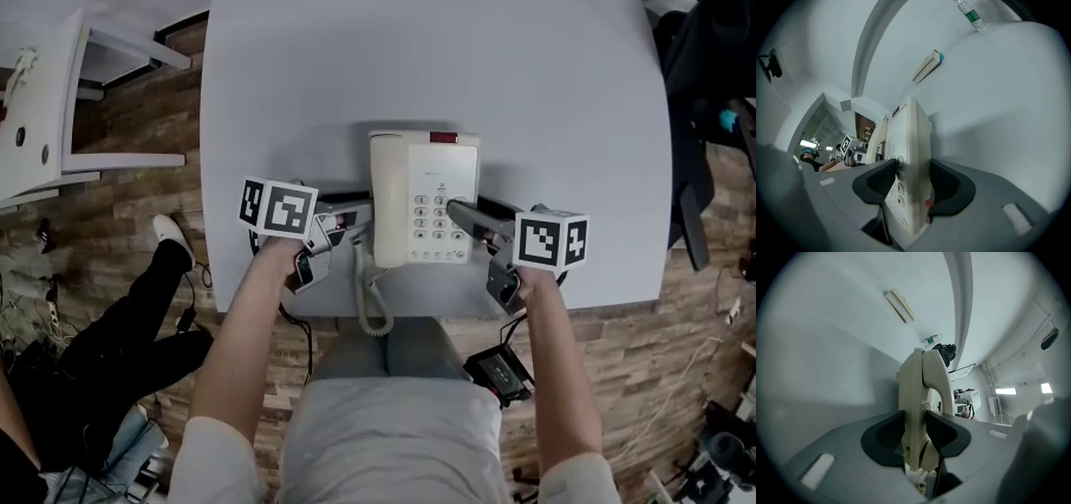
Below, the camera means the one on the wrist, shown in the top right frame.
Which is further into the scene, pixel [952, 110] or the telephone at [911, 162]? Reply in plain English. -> Between pixel [952, 110] and the telephone at [911, 162], the more distant from the lens is pixel [952, 110].
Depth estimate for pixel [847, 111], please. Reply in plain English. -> From the viewpoint of this photo, pixel [847, 111] is 1631 millimetres away.
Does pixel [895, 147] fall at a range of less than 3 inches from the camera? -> no
